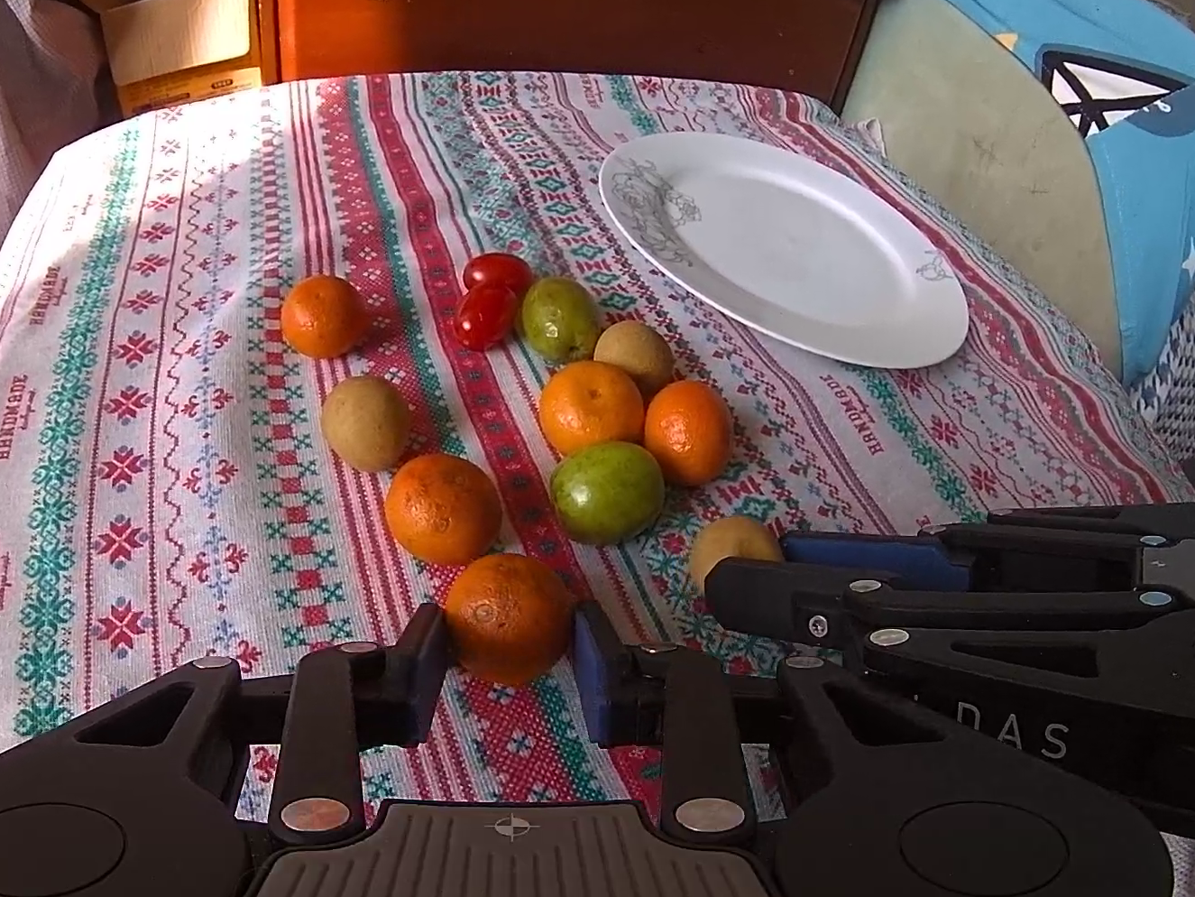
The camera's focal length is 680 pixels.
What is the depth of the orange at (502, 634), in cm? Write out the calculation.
Physical span ≈ 2.8 cm
Endpoints: (487, 681), (528, 557)
Span in pixels = √((528 − 487)² + (681 − 557)²) = 131 px
Depth = focal length × physical span / span in pixels = 680 × 2.8 / 131 = 14.5 cm
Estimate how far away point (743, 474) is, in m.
0.218
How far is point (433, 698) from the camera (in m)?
0.117
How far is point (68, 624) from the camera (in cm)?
15.7
